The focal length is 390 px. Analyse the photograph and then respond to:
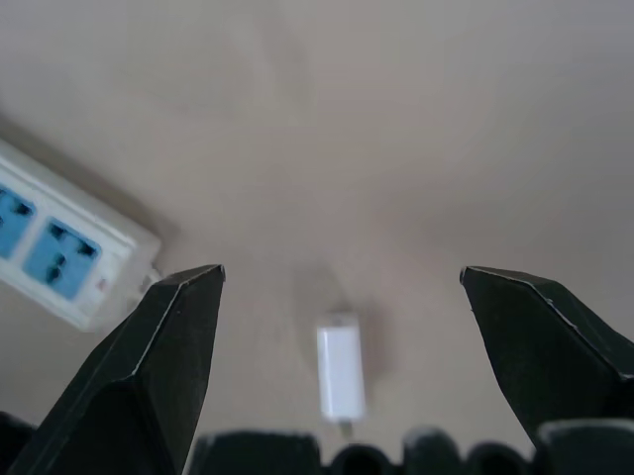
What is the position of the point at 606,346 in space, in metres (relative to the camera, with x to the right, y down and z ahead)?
(0.047, 0.018, 0.061)

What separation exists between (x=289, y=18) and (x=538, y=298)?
223 mm

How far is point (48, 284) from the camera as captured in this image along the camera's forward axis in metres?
0.22

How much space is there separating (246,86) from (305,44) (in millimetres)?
44

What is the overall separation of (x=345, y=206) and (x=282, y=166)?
4.4 cm

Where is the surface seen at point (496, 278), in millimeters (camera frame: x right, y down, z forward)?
(41, 9, 87)

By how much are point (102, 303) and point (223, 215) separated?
0.279 feet

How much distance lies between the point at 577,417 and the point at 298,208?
0.19 m

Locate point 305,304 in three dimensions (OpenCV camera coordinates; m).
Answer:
(-0.004, 0.041, 0.236)

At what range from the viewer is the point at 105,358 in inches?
2.38

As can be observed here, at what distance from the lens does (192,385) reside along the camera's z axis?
0.08m

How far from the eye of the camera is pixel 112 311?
9.14 inches

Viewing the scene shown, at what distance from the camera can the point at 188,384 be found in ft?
0.24

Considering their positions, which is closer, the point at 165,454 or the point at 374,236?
the point at 165,454

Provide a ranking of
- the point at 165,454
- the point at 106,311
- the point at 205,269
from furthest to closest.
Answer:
the point at 106,311 → the point at 205,269 → the point at 165,454

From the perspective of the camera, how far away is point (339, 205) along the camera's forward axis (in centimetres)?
23.5

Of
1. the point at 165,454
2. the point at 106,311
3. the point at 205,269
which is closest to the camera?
the point at 165,454

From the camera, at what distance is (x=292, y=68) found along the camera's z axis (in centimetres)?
23.5

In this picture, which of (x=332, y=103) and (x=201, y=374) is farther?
(x=332, y=103)

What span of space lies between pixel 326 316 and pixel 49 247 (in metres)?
0.17

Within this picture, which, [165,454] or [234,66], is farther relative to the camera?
[234,66]

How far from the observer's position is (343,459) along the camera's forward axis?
54 mm

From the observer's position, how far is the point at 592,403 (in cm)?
6.1
